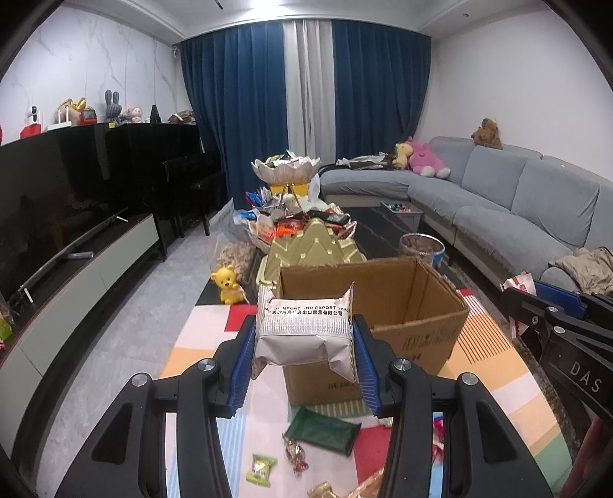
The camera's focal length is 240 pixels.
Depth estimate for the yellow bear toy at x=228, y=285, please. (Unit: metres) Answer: 0.494 metres.
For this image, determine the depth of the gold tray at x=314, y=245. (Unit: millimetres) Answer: Around 389 millimetres.
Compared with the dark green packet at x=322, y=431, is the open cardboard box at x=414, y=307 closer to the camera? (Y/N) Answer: N
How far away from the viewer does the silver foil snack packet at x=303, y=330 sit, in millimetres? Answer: The silver foil snack packet at x=303, y=330 sits about 99 millimetres away.
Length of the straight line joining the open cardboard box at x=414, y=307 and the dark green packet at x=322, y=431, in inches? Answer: It's about 10.1 inches.
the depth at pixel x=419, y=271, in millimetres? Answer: 354 millimetres or so.
